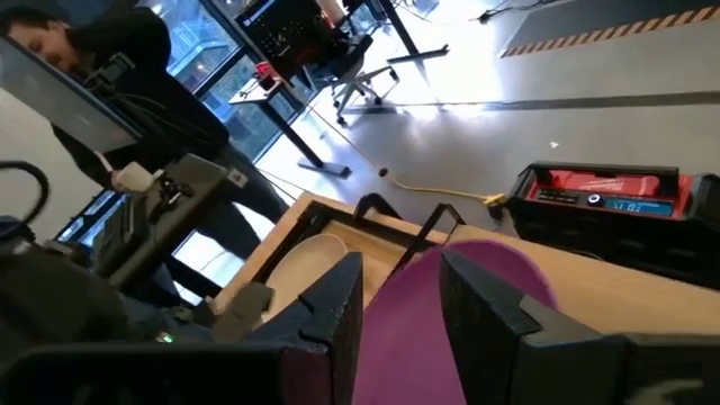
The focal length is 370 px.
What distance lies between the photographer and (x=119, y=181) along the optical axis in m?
1.155

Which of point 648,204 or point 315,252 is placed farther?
point 648,204

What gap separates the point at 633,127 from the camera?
152.0 centimetres

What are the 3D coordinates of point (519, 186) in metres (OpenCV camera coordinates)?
(0.476, -0.053, 1.131)

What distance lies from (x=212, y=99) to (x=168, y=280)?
9.196ft

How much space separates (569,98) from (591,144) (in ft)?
1.245

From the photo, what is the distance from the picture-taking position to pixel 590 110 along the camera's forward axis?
5.645 feet

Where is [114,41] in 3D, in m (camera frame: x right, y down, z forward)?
(-0.754, -0.485, 1.079)

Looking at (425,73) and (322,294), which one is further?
(425,73)

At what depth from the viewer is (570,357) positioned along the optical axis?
0.048m

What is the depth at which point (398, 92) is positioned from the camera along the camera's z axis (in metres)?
3.054

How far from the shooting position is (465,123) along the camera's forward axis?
2239mm

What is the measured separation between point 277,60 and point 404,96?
44.92 inches

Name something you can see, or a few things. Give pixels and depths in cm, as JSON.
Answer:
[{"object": "person", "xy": [101, 68], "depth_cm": 105.8}]

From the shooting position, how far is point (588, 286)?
260mm

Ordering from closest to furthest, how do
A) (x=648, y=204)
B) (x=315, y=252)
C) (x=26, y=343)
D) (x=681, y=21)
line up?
(x=26, y=343) → (x=315, y=252) → (x=648, y=204) → (x=681, y=21)

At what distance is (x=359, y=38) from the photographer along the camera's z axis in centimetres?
299.8

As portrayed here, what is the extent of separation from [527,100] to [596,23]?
25.99 inches
